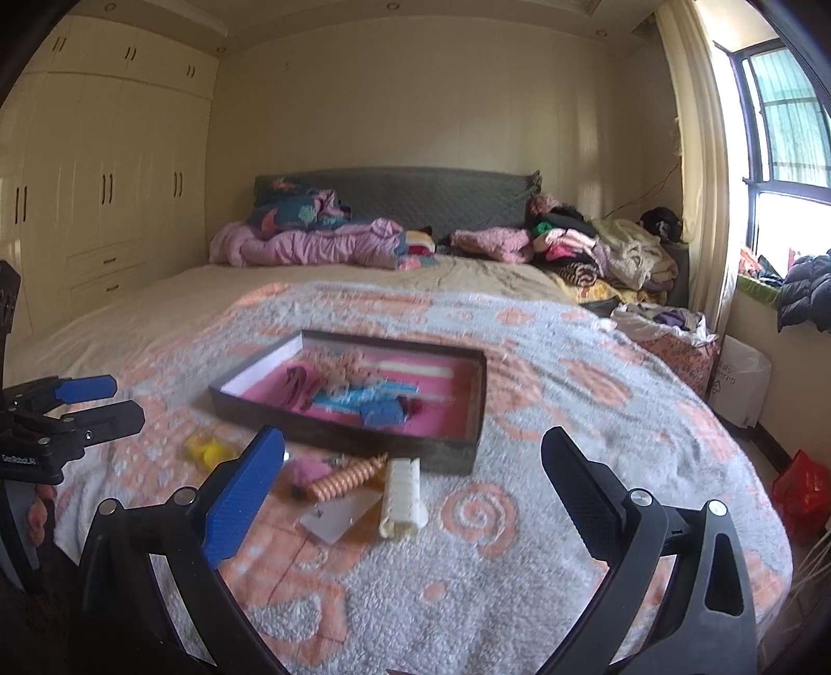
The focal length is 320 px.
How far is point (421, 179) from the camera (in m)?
2.01
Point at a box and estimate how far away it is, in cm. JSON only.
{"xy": [437, 448], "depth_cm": 25.9}
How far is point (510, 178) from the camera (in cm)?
196.0
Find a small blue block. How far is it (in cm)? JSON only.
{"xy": [376, 413], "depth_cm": 31.1}
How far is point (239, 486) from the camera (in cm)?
7.5
